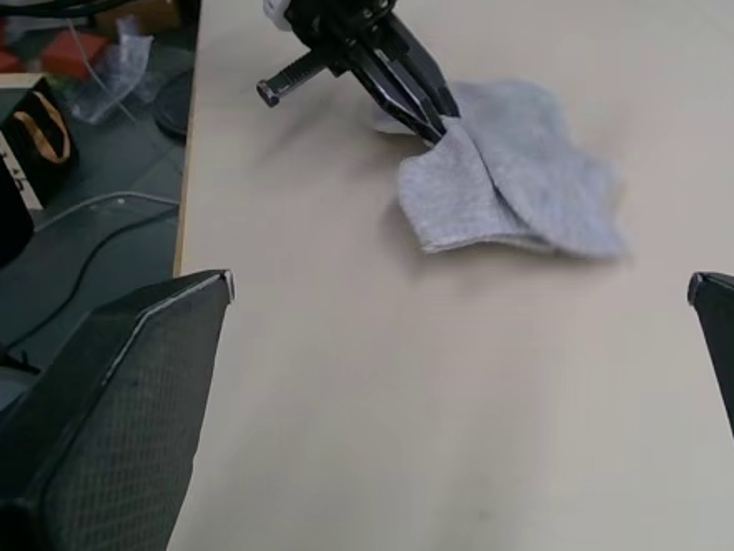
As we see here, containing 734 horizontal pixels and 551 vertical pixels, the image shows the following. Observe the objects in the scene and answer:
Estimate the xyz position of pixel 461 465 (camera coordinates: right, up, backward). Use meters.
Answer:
(0.033, -0.066, -0.230)

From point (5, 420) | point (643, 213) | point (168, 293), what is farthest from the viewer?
point (643, 213)

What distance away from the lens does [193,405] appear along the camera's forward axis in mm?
91

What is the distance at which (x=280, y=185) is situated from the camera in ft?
1.150

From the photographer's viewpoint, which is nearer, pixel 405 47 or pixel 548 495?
pixel 548 495

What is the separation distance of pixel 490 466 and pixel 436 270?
0.096 meters

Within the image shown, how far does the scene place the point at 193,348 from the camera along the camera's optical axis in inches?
3.56

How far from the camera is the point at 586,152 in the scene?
0.340 meters

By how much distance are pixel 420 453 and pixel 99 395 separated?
0.183 m

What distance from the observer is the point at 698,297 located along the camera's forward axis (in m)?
0.099

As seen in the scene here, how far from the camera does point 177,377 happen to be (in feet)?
0.277

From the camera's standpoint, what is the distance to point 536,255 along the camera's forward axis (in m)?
0.293

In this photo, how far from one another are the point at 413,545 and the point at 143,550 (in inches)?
6.08

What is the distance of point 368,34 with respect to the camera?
0.318 m

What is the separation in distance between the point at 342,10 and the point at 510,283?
0.152m

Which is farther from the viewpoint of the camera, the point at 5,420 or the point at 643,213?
the point at 643,213

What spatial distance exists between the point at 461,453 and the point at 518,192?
0.423 feet

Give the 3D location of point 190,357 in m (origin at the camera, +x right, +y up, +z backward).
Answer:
(-0.023, -0.011, -0.089)

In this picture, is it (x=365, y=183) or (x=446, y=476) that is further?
(x=365, y=183)

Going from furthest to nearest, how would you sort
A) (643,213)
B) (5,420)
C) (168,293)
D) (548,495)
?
(643,213) → (548,495) → (168,293) → (5,420)

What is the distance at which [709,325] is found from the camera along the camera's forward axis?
9.6 centimetres

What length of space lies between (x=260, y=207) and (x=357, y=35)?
0.327ft

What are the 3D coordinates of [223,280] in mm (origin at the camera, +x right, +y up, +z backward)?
(-23, -1, -107)
